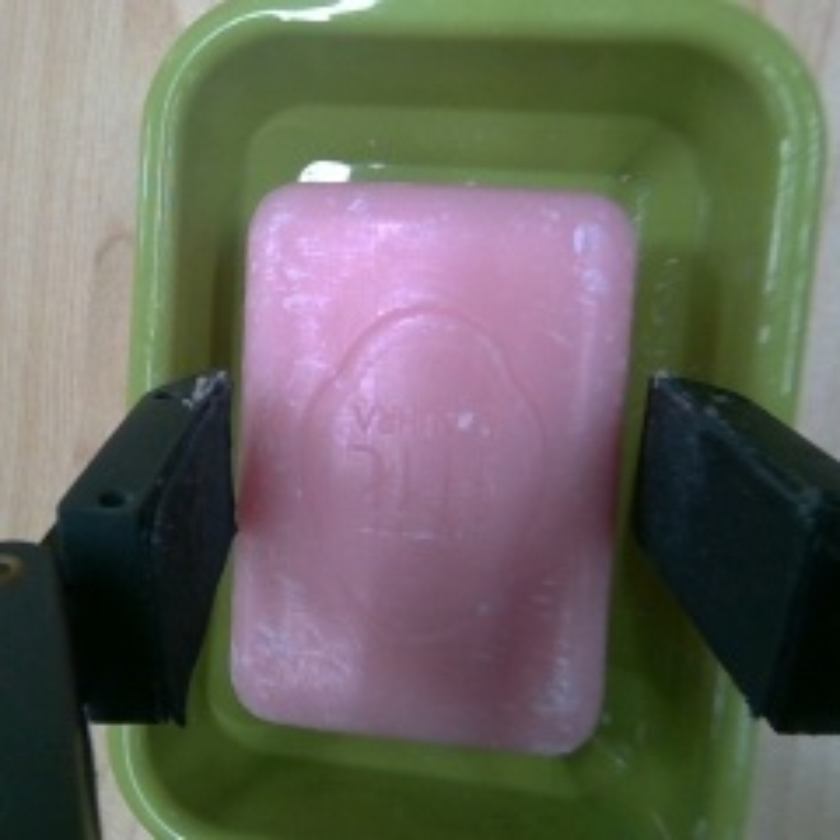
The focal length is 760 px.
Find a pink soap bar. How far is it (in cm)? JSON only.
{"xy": [439, 295], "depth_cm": 8.1}
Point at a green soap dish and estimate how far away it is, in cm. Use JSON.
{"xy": [635, 99], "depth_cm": 10.7}
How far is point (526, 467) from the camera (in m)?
0.079
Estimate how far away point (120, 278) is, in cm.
14.4
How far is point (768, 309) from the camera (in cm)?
10.0
